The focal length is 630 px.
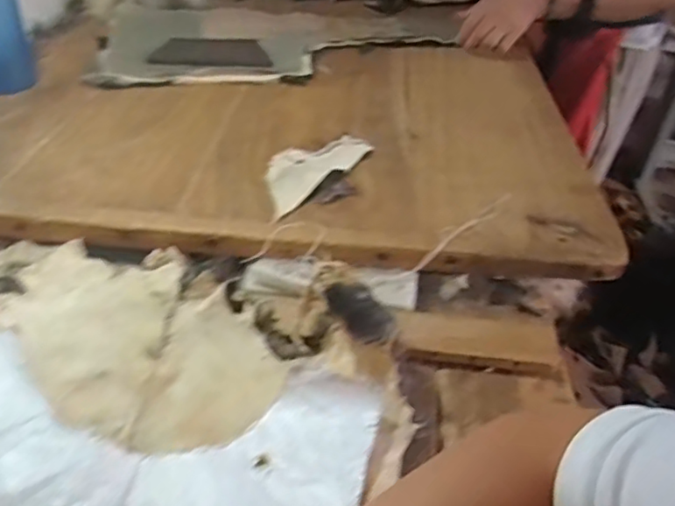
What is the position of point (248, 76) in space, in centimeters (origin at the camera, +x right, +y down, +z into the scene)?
(-12.4, -24.5, 86.4)

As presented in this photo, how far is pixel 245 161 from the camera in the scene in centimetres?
69.0

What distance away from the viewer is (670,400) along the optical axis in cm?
177.0

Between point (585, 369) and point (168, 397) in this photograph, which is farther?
point (585, 369)

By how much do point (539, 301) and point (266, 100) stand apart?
43.0 cm

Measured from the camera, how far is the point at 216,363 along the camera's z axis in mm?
486

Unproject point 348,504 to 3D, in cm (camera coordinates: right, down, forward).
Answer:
(0.6, 15.2, 38.6)

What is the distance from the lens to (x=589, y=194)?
64.9 centimetres

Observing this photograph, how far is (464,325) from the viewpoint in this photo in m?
0.528

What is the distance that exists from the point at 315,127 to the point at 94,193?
0.277 m

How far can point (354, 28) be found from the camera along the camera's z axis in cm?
103.2

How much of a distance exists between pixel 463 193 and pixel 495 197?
0.032 m

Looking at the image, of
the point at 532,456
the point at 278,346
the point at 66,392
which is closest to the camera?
the point at 532,456

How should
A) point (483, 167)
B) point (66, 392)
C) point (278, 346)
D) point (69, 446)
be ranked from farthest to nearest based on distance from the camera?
1. point (483, 167)
2. point (278, 346)
3. point (66, 392)
4. point (69, 446)

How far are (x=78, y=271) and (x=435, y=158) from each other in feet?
1.274

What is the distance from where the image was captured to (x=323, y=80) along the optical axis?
86.3 cm

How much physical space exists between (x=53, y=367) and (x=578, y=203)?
1.641 feet

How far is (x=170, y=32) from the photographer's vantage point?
95.5 centimetres

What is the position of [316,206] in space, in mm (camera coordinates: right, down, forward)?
(-21, -46, 617)

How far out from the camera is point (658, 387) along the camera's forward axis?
175.9 cm

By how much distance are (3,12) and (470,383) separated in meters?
0.689

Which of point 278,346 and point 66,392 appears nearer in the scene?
point 66,392

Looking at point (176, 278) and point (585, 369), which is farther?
point (585, 369)
